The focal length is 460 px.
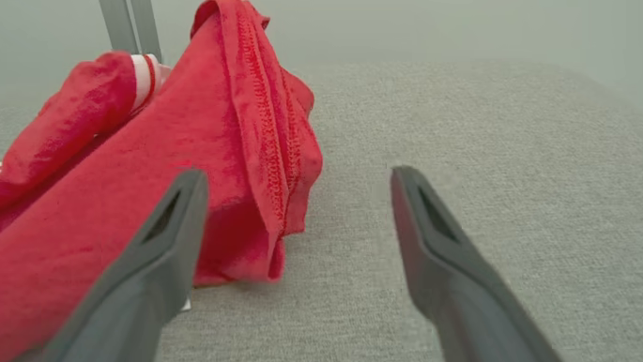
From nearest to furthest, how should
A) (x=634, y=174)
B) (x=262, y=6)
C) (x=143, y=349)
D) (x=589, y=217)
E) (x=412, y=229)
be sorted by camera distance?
(x=143, y=349)
(x=412, y=229)
(x=589, y=217)
(x=634, y=174)
(x=262, y=6)

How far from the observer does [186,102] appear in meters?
0.22

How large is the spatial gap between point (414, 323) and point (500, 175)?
0.13m

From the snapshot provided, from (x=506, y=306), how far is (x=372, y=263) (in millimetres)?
170

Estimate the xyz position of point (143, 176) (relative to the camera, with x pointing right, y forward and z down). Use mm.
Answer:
(-79, 201, -2)

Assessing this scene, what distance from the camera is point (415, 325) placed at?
8.61 inches

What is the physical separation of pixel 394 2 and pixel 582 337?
590 millimetres

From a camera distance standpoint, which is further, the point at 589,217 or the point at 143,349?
the point at 589,217

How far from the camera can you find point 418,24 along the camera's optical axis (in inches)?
28.53

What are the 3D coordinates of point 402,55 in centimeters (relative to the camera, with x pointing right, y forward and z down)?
(13.1, 75.4, -20.3)

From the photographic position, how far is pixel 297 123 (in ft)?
0.71

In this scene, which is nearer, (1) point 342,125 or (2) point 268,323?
(2) point 268,323

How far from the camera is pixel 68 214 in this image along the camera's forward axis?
18.7 cm

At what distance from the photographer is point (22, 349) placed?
182 mm

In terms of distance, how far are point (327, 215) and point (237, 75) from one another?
99 mm

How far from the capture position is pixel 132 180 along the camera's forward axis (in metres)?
0.20

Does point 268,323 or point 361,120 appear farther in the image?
point 361,120

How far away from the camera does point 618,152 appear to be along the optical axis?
0.34 m

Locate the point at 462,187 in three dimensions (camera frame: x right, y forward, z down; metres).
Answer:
(0.086, 0.295, 0.003)

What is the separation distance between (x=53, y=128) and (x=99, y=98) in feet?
0.08

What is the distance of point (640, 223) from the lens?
27.8 centimetres

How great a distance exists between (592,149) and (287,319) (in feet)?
0.83

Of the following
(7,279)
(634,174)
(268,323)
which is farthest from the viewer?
(634,174)
